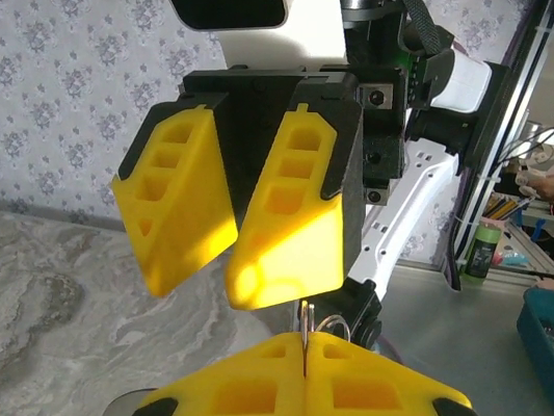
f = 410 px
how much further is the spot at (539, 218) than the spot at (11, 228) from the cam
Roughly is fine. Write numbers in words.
three hundred sixty-five millimetres

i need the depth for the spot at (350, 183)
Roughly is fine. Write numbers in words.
one hundred nineteen millimetres

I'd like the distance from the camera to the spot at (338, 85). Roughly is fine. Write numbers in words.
one hundred thirty-six millimetres

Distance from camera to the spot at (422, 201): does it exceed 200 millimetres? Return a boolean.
true

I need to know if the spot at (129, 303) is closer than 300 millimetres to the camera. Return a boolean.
false

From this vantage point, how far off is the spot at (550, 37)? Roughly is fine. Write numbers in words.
five hundred seventy-seven millimetres

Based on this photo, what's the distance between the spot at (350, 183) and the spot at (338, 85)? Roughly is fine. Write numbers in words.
thirty-eight millimetres

